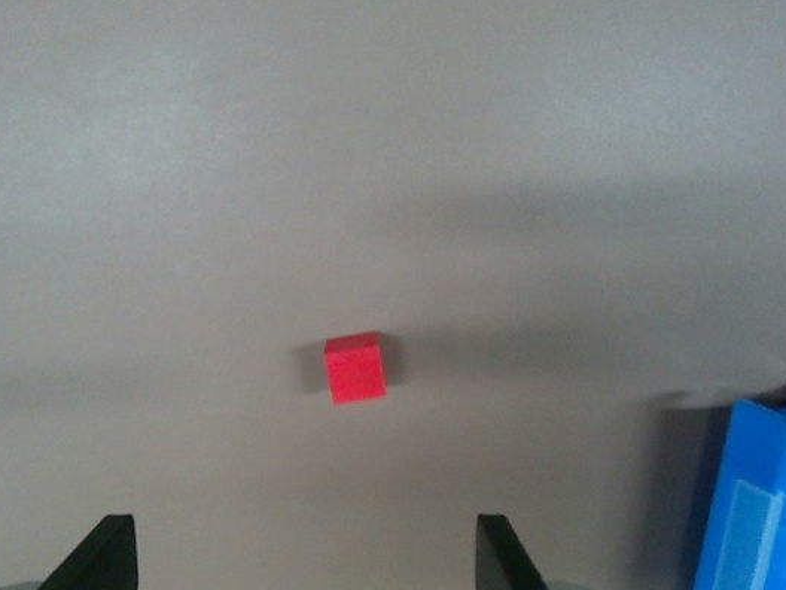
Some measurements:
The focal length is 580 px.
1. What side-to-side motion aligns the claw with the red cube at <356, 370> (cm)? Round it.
Close to 2cm right.
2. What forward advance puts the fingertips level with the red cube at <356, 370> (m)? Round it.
About 0.20m.
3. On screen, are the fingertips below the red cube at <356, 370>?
Yes.
